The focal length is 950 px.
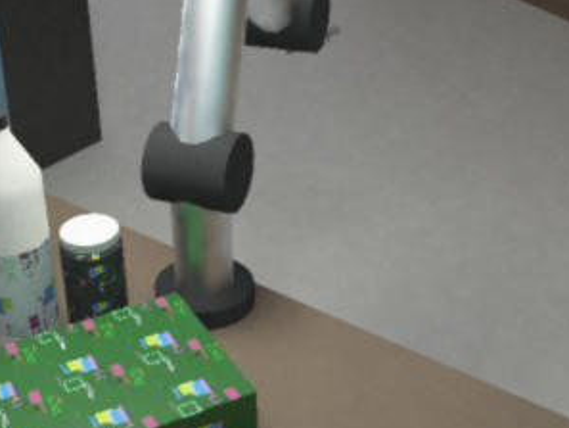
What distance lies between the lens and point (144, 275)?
1297mm

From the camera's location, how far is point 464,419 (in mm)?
1064

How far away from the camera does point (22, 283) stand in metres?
1.074

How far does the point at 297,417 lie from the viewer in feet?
3.479

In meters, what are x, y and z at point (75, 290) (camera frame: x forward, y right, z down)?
(1.117, -0.249, 0.092)

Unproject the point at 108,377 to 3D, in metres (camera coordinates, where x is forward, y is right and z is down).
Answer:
(1.022, -0.191, 0.176)

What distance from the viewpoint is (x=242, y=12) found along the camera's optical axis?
109.5 cm

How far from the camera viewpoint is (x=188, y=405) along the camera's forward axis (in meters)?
0.986

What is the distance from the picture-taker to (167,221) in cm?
270.8

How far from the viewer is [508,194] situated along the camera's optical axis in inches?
112.00

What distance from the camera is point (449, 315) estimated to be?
7.655ft
